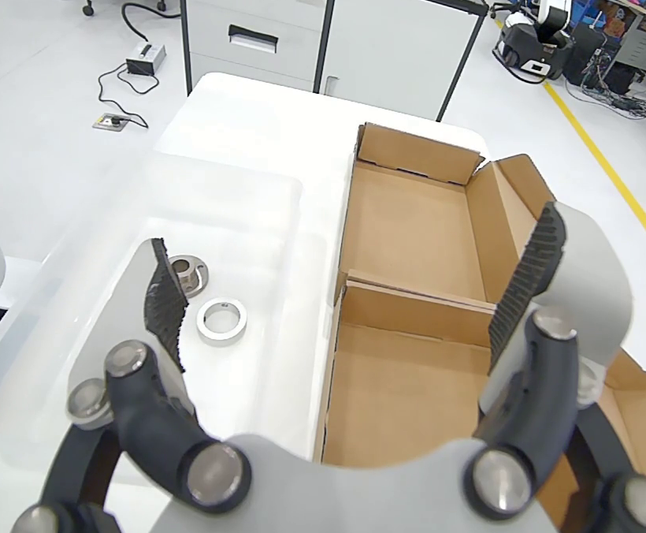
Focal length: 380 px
What distance is there between the point at 379,230 and the point at 593,294 (millimeters)? Digits only.
470

What distance is there between the point at 641,184 and the point at 406,496 (millimeters)? Digits only.
3102

What distance is there between the point at 90,6 and the point at 312,404 (millimeters)? Digits only.
3159

In terms of depth, which comes first from the camera: the point at 406,496 or the point at 641,184?
point at 406,496

